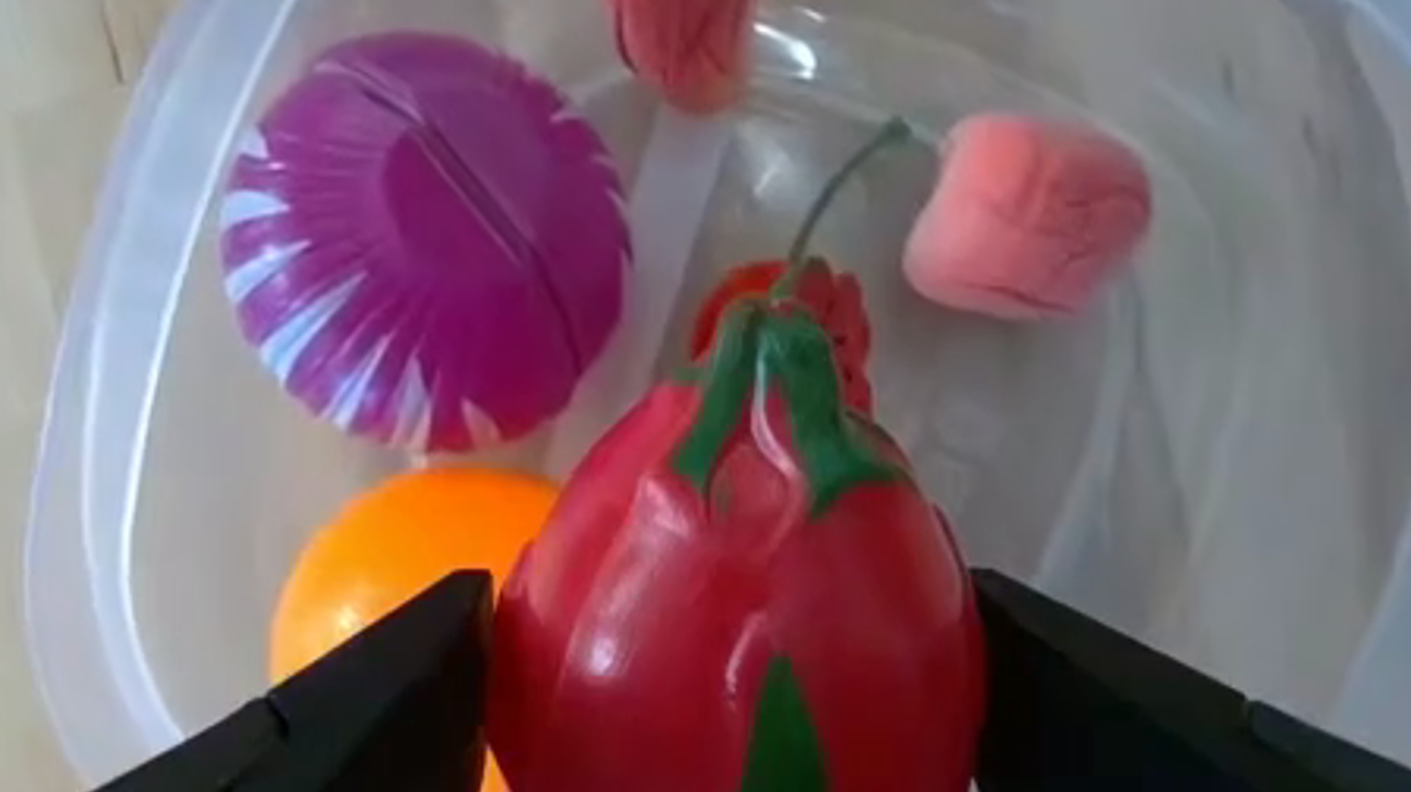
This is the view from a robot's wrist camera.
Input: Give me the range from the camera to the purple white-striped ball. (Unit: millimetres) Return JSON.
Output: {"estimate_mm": 120}
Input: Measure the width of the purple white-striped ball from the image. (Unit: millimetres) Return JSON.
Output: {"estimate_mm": 49}
